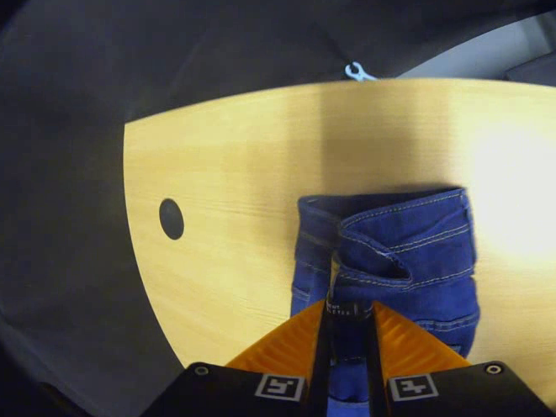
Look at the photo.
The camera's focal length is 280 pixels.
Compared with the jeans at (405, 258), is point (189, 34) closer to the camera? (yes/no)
No
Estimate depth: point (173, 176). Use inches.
Point (173, 176) sits about 11.8 in away.
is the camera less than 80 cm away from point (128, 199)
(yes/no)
Yes
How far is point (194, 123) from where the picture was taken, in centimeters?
Its depth is about 27.0 cm.
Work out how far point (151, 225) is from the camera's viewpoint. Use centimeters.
The depth is 34.2 cm.
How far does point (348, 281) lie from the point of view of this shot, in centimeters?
Point (348, 281) sits about 14.7 cm away.
